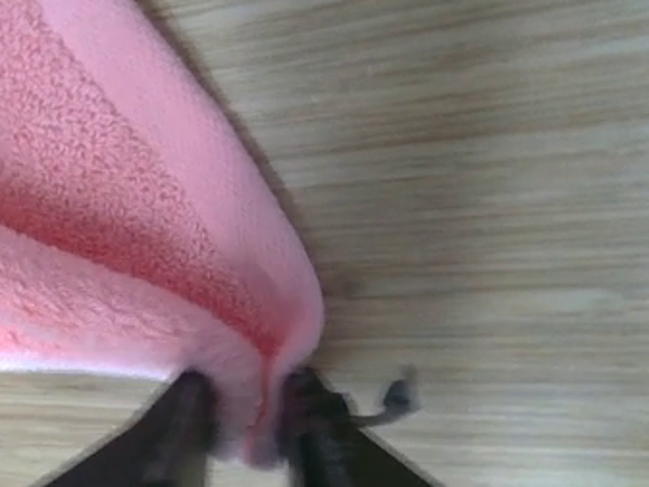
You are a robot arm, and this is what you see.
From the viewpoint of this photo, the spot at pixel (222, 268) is 141 mm away.
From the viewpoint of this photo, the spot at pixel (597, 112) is 116 mm away.
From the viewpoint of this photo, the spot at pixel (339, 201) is 133 mm away.
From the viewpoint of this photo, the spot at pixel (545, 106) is 117 mm away.
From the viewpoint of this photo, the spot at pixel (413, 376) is 146 mm away.
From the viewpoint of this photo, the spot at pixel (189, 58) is 128 mm away.
